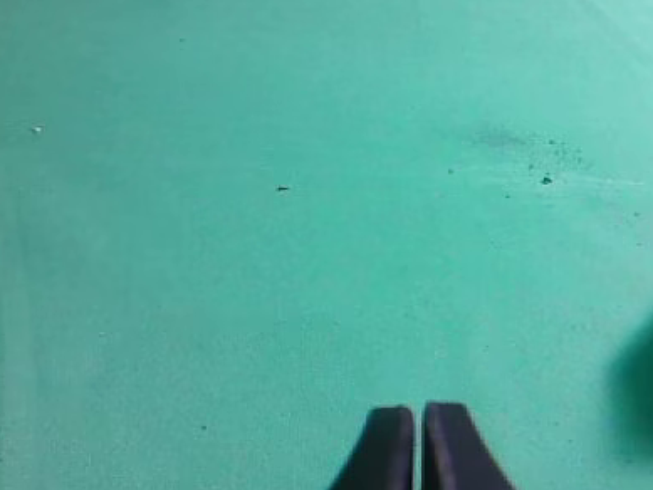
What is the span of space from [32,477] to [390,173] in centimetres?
21.3

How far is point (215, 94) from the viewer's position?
0.460 m

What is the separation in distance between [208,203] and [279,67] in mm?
133

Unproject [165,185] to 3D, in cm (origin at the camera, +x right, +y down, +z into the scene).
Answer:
(-7.5, -2.8, 39.7)

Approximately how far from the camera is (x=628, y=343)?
0.324m

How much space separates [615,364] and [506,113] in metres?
0.187

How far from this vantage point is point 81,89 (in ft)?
1.502

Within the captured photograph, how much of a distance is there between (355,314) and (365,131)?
5.40 inches

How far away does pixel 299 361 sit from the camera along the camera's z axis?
0.313m

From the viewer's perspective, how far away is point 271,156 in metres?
0.416

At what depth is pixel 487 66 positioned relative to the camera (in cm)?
49.7

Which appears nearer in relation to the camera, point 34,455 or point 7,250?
point 34,455

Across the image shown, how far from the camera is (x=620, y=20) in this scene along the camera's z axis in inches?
21.78

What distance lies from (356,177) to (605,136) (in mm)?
145

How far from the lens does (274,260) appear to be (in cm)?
35.7

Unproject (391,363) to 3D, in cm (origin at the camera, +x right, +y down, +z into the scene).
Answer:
(2.5, 4.5, 31.3)

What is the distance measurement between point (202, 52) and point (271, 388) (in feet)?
0.850

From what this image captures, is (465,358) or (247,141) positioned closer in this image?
(465,358)

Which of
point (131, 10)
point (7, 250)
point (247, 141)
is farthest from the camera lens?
point (131, 10)

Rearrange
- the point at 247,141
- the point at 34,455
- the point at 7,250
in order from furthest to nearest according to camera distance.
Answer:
1. the point at 247,141
2. the point at 7,250
3. the point at 34,455

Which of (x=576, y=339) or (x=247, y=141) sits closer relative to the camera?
(x=576, y=339)

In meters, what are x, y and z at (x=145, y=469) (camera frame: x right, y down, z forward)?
(-0.058, 0.073, 0.276)

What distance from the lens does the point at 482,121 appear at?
449mm
